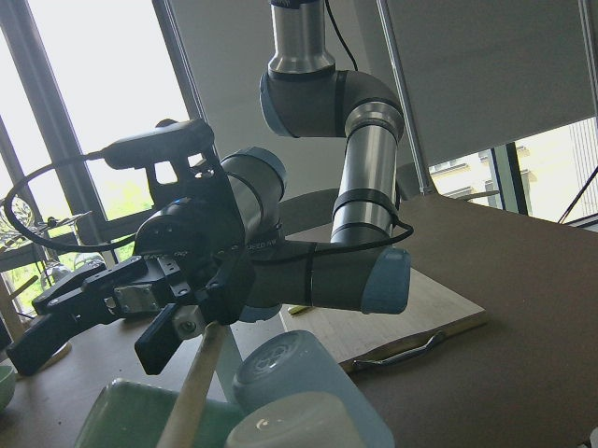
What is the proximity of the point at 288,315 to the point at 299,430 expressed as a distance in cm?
52.4

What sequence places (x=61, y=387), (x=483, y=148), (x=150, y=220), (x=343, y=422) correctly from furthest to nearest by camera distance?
(x=483, y=148)
(x=61, y=387)
(x=150, y=220)
(x=343, y=422)

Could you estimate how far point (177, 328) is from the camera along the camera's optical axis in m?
0.26

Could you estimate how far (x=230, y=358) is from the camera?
1.030ft

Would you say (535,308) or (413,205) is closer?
(535,308)

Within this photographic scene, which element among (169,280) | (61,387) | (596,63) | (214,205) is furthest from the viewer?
(596,63)

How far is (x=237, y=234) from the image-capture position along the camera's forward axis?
34.5 cm

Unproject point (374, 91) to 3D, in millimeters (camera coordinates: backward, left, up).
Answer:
(-651, -112, 203)

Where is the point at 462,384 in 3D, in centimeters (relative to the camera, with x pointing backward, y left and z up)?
(-43.2, -16.2, -15.7)

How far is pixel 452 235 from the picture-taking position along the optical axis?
35.18 inches

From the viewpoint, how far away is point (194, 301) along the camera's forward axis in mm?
269

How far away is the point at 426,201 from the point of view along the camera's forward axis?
1.27 meters

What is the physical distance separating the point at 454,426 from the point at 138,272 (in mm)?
297

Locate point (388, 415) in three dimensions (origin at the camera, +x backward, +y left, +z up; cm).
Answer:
(-41.8, -8.5, -18.2)

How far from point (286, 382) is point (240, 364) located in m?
0.06

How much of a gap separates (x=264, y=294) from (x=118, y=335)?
0.59 meters

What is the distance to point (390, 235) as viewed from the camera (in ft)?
1.60

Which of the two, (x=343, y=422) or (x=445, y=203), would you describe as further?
(x=445, y=203)

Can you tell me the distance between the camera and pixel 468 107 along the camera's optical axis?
2804mm

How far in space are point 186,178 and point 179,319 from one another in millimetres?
125

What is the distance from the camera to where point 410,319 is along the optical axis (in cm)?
56.6

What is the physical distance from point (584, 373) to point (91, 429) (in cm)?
40.8

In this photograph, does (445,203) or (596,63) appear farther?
(596,63)
